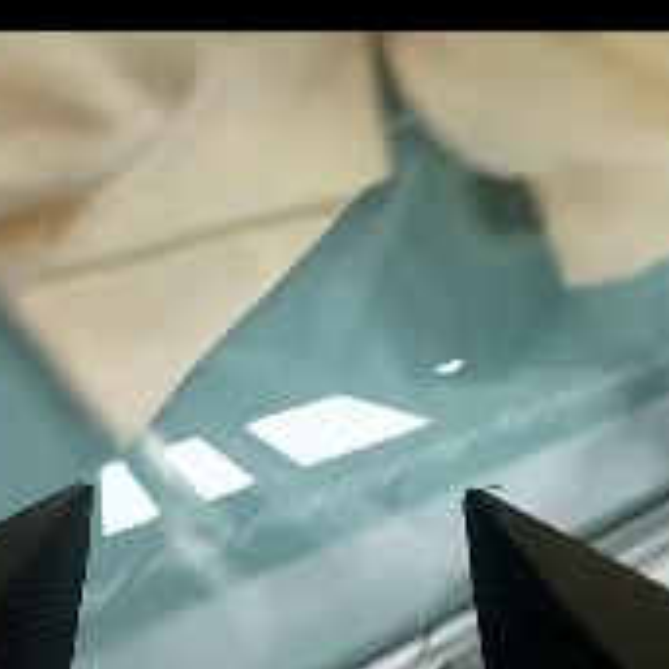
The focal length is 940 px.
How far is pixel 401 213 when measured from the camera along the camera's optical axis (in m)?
0.30

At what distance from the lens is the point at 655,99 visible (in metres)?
0.35

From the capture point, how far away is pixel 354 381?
30.2cm

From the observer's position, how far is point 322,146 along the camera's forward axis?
272 millimetres

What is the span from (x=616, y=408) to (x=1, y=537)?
1.118 feet

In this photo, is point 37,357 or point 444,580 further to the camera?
point 444,580

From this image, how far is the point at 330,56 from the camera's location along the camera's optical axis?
26.7 centimetres

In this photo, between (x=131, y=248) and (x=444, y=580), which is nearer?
(x=131, y=248)

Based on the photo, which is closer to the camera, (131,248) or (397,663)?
(131,248)

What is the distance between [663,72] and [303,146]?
160 millimetres

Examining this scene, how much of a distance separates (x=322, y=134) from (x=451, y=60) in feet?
0.17

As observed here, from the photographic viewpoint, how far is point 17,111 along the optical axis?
0.22m

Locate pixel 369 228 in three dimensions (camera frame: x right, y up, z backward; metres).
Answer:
(0.011, 0.032, -0.291)

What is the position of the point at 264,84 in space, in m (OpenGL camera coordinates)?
(-0.019, 0.068, -0.256)

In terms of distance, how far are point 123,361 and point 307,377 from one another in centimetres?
6.3

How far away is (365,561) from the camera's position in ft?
1.08

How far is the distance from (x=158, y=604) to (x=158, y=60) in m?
0.16

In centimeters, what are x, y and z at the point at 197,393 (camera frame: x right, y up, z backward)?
(-3.9, -1.7, -26.7)

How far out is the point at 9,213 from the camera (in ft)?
0.73

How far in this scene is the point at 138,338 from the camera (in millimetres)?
251

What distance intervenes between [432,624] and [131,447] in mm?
163
